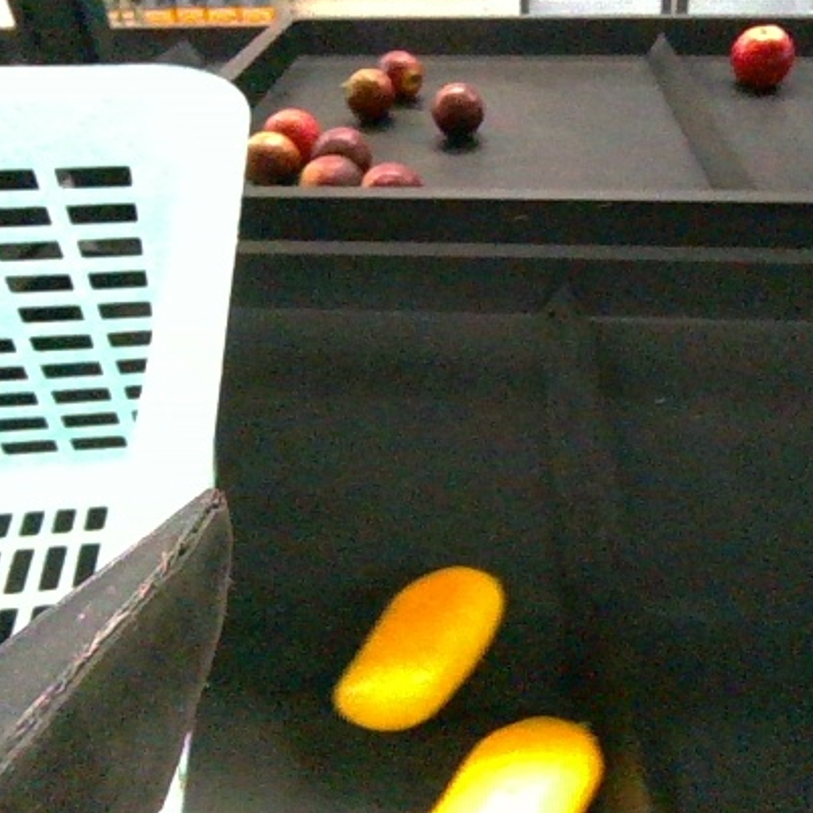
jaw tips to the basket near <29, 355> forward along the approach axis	21.4 centimeters.
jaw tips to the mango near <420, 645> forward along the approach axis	23.5 centimeters.
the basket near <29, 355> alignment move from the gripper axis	Left 20.6 centimeters, then down 10.4 centimeters.
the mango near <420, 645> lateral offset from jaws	Left 5.1 centimeters.
